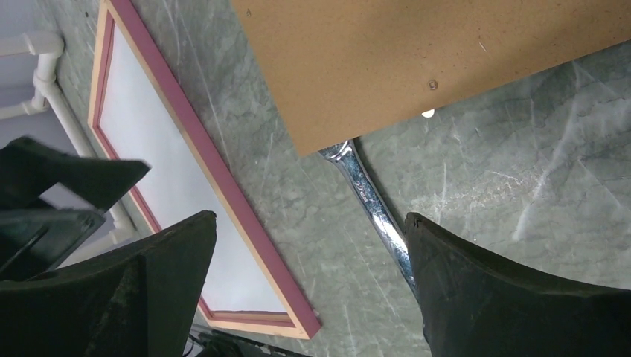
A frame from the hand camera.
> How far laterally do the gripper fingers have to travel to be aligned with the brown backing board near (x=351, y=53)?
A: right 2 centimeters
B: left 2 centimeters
A
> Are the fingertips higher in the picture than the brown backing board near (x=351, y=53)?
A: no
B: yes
A
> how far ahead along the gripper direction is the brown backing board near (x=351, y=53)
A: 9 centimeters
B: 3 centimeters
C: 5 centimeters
A
